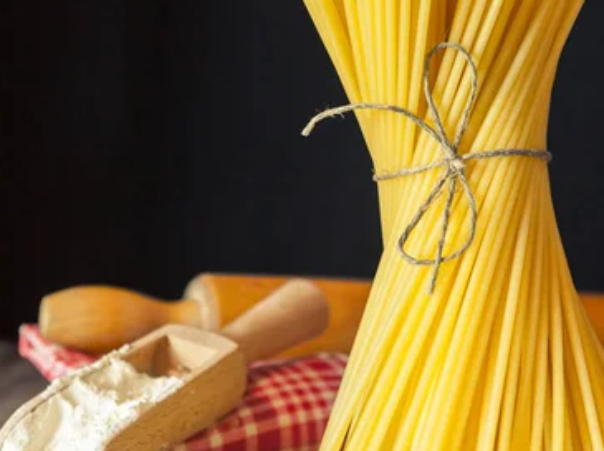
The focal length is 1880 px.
What's the distance to the bundle of spaghetti from the camera position (cm)? Answer in JSON.
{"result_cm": 53.3}

Give the depth of the wooden scoop relative to the camera. Give it in cm. Answer in JSON.
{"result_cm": 62.5}

how far the wooden scoop at 196,392 from the red checkered cloth at 250,427
Give it in cm. Answer in JSON.
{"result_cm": 4.4}

